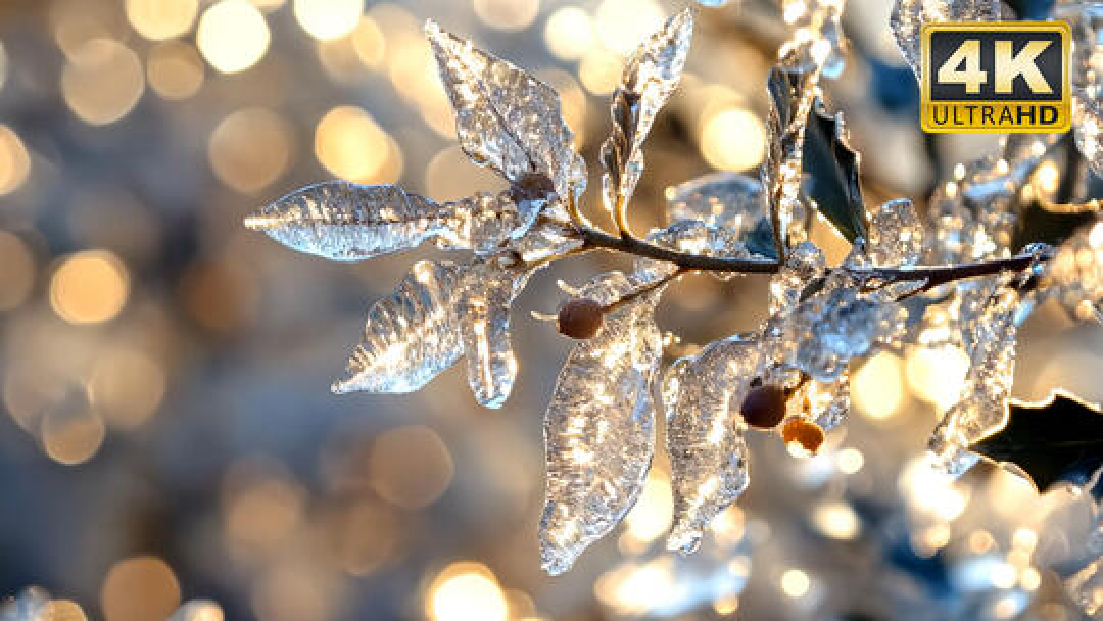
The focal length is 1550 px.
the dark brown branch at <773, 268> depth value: 27.8cm
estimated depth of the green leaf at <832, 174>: 30.9cm
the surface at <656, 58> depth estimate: 28.1cm
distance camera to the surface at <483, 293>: 28.1cm
